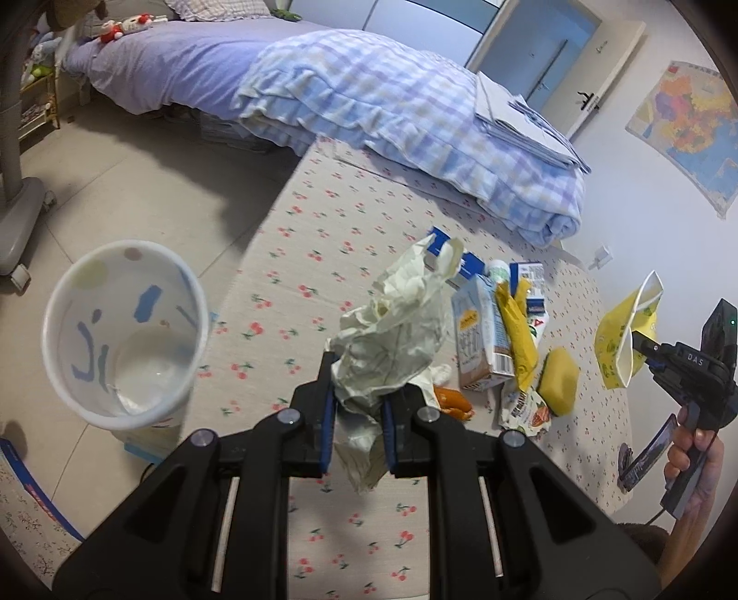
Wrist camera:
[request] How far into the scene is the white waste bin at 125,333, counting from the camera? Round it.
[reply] 12 in
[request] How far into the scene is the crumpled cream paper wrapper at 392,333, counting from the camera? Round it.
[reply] 3 in
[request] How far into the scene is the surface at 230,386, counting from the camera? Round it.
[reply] 8 in
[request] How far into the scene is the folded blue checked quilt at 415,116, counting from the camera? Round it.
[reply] 15 in
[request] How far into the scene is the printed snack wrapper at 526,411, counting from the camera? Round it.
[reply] 10 in
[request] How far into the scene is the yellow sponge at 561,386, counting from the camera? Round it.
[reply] 11 in
